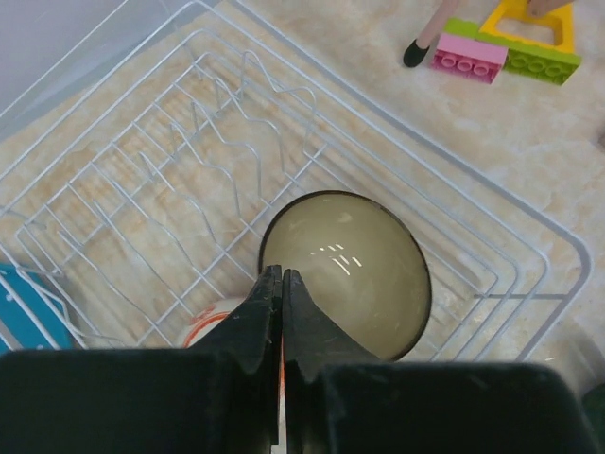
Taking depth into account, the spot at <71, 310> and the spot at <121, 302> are 52mm apart.
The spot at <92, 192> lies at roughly 420mm from the camera.
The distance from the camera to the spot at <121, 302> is 387mm.
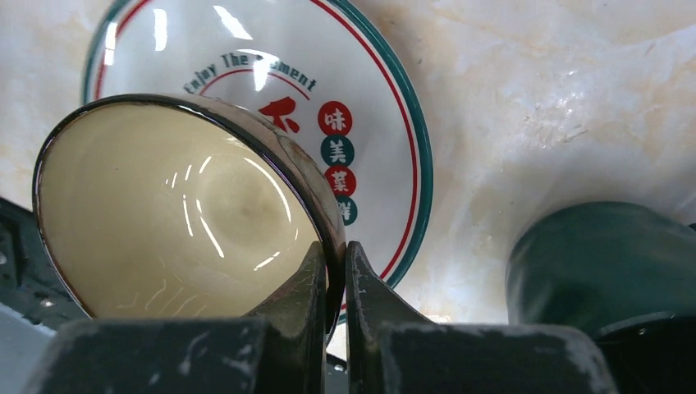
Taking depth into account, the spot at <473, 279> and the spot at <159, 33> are 210mm apart.
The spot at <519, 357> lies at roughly 32mm from the camera.
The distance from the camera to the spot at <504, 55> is 153mm.
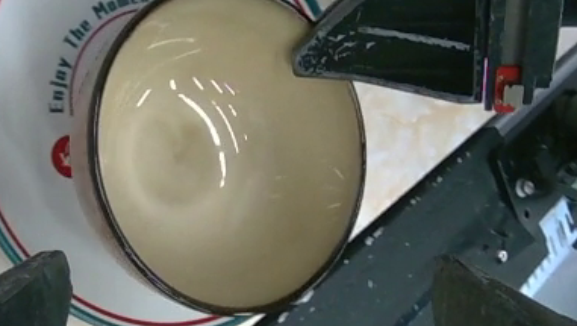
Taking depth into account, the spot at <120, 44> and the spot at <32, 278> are 122mm apart.
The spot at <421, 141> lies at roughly 432mm from the camera.
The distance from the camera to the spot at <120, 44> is 225mm.
